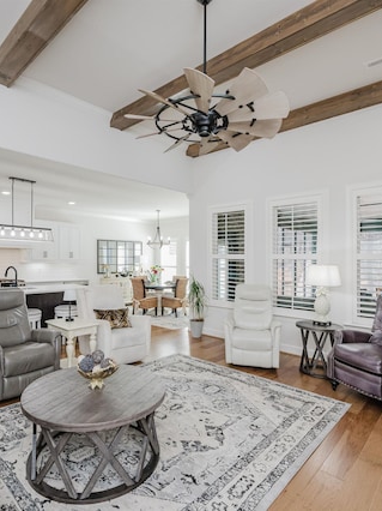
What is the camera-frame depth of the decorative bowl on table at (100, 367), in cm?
235.0
